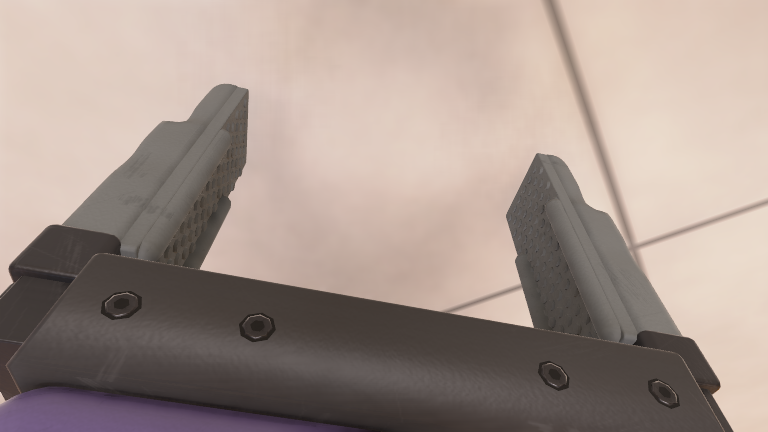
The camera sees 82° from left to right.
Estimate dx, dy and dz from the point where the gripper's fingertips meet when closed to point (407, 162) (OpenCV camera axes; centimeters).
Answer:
(0.9, -0.3, 4.0)

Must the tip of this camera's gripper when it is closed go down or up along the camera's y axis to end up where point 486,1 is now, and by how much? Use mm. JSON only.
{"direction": "up", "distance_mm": 54}

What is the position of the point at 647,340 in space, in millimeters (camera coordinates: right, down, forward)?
(52, 25, 88)

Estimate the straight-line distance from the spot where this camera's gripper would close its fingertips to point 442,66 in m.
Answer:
0.044

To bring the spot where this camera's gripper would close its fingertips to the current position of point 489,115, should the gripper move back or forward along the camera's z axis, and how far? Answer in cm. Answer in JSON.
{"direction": "forward", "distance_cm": 2.6}

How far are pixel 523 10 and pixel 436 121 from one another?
50mm

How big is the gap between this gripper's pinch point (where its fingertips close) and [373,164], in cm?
4.2

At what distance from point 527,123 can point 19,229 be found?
0.249 m

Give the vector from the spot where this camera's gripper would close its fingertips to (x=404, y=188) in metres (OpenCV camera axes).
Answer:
(0.008, 0.008, 0.049)

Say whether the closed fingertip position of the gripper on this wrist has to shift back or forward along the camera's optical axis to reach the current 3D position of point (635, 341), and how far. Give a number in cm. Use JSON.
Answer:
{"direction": "back", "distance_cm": 6.2}

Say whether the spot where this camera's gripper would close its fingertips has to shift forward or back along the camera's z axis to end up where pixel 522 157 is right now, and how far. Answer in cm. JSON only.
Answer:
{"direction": "forward", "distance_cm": 3.7}

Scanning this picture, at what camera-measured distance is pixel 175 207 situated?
0.091 metres

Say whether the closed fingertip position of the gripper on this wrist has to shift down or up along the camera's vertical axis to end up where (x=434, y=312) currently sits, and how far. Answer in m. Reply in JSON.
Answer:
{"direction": "down", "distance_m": 0.035}

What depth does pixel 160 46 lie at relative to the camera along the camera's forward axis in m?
0.166

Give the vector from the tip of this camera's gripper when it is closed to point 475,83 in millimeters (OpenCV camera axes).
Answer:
(33, -31, 18)

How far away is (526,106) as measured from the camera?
0.175 m

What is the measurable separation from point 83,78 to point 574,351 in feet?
0.643

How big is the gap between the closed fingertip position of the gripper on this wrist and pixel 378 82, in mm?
37

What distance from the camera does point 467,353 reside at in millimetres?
65

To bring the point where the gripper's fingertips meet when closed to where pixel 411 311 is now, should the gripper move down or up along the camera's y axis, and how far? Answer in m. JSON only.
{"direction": "down", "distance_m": 0.035}
